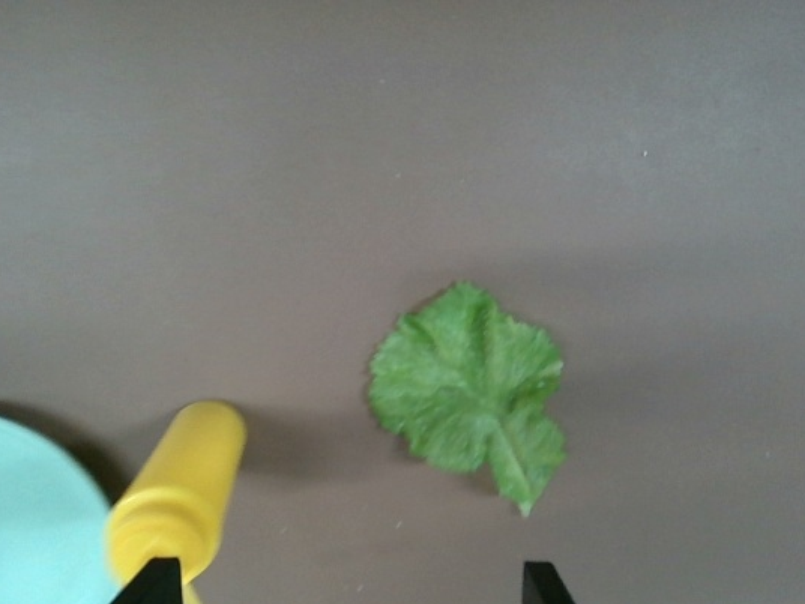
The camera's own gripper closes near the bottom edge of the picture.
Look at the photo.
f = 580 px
Give the two-axis move, ignoring depth, that centers the gripper on the leaf at (467, 374). Answer in a sentence.
Getting the TCP in line with the leaf at (467, 374) takes 2.4 inches right and 1.1 inches up.
how much left or right till im lined up with the yellow squeeze bottle
Answer in a sentence.
To be in line with the yellow squeeze bottle, the fingertips should slide 3.2 inches left.
